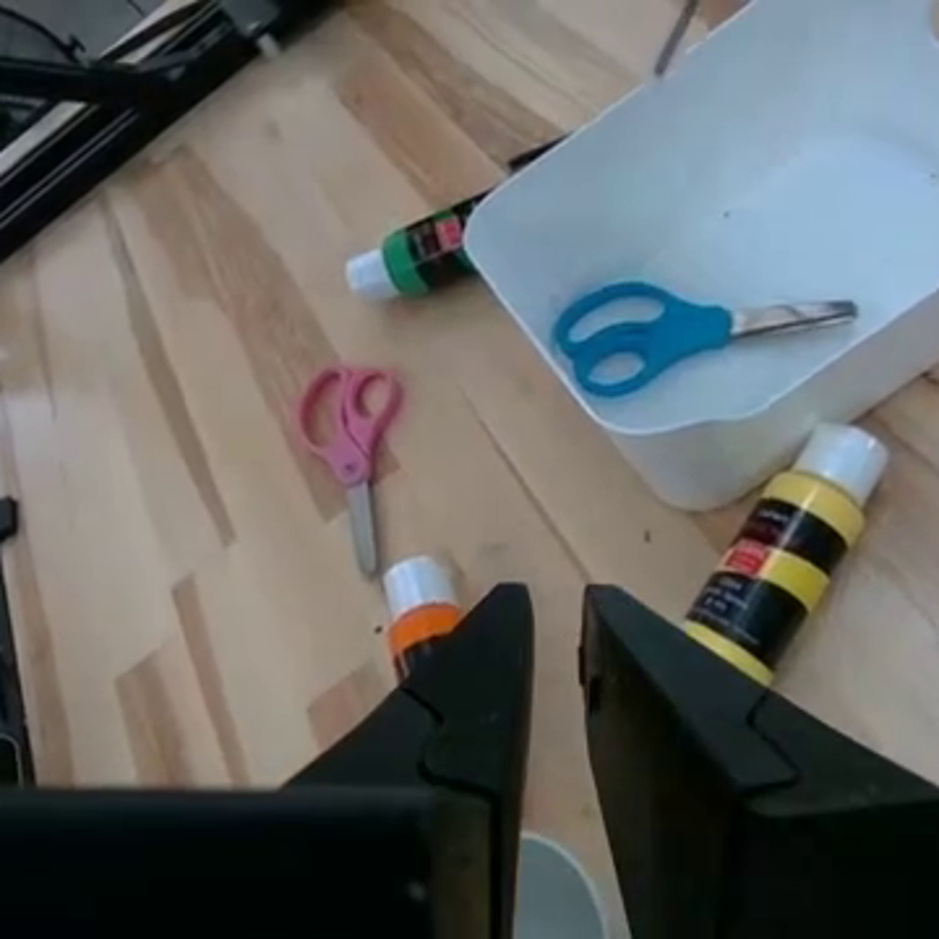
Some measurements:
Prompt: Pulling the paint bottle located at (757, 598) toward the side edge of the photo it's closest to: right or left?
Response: right

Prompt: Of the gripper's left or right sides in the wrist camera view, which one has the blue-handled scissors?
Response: right

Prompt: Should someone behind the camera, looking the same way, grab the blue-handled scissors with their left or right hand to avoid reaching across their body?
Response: right

